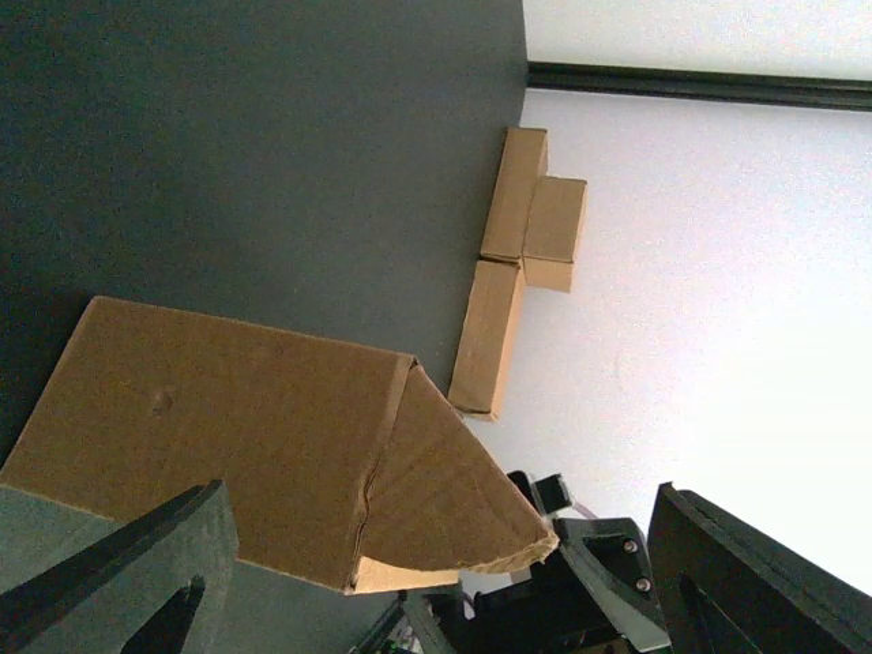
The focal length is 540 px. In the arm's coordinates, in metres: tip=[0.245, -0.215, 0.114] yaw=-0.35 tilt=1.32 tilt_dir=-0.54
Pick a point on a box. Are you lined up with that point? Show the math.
Box: at (232, 436)
Spot straight below the gripper: left of the image
Error right in the image: about 0.012 m
Error up in the image: about -0.006 m
Image right, in the arm's axes = (cos(yaw), sin(yaw)) = (cos(-0.35), sin(-0.35)) = (0.939, -0.343)
Image up, in the arm's axes = (-sin(yaw), cos(yaw)) = (0.343, 0.939)
Move = error right * image right + error up * image up = 0.012 * (0.939, -0.343) + (-0.006) * (0.343, 0.939) = (0.009, -0.010) m
New position = tip + move = (0.245, -0.215) + (0.009, -0.010) = (0.254, -0.225) m
Distance to move = sqrt(0.009^2 + (-0.010)^2) = 0.013 m
Lined up (within 0.02 m)? 0.013 < 0.02, so yes
